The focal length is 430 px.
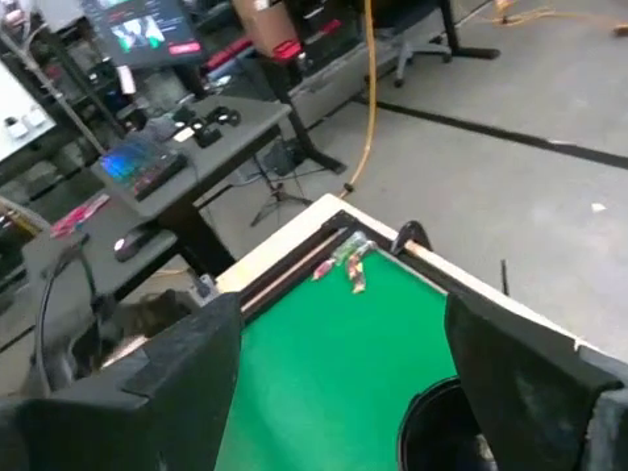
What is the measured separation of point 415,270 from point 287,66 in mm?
1961

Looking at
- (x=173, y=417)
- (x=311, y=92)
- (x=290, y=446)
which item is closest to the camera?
(x=173, y=417)

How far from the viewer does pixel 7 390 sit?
235.5cm

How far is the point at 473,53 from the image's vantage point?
3091 mm

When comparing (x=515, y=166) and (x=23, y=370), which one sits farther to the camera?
(x=23, y=370)

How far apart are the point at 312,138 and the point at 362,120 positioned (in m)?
0.39

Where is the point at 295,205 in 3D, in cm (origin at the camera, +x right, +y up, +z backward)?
(-10.9, 17.6, -255.4)

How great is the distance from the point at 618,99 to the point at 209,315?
266.4cm

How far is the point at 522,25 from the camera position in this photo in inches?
124.21

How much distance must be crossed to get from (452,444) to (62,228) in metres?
1.26

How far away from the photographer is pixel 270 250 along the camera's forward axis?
90.9cm

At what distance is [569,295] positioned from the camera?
1501mm

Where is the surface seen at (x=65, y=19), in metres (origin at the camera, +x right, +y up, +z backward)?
(-1.647, 1.432, -2.798)

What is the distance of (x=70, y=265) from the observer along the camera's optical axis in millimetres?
1112

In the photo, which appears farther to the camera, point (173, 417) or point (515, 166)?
point (515, 166)

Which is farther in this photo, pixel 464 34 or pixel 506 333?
pixel 464 34

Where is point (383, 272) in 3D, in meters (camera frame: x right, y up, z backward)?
(0.120, -0.065, -0.740)

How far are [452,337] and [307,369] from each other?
58.7cm

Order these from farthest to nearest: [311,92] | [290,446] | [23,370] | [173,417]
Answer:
[311,92]
[23,370]
[290,446]
[173,417]

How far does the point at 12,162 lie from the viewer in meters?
2.83

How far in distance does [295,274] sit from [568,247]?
131.0 cm

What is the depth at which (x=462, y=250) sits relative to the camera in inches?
72.63

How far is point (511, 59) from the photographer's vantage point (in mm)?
2854
